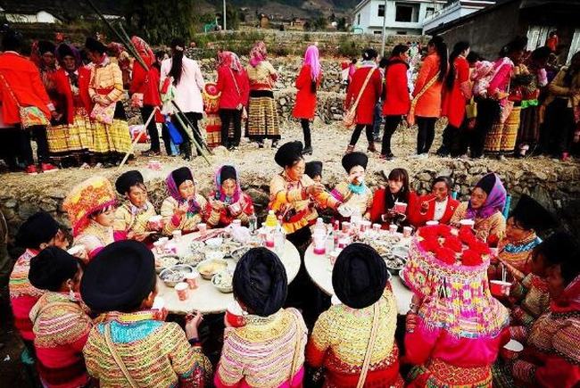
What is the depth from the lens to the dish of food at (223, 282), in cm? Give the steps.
Edge pixels: (225, 269), (225, 293)
Physical size across the view: about 20.2 cm
Size in the image = 293 - 269 = 24 px
Focal length: about 320 px
Depth = focal length * physical size / size in the image = 320 * 20.2 / 24 = 269.3 cm
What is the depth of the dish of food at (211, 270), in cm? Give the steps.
Edge pixels: (201, 277), (225, 259)
Physical size across the view: about 26.8 cm
Size in the image = sqrt((225 - 201)^2 + (277 - 259)^2) = 30 px
Depth = focal length * physical size / size in the image = 320 * 26.8 / 30 = 285.9 cm
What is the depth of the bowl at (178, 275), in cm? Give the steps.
Edge pixels: (163, 282), (191, 266)
Physical size across the view: about 28.4 cm
Size in the image = sqrt((191 - 163)^2 + (282 - 266)^2) = 32 px
Depth = focal length * physical size / size in the image = 320 * 28.4 / 32 = 284.0 cm
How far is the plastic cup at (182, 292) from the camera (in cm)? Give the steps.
Edge pixels: (182, 281), (182, 301)
Physical size across the view: about 15.3 cm
Size in the image = 301 - 281 = 20 px
Depth = focal length * physical size / size in the image = 320 * 15.3 / 20 = 244.8 cm
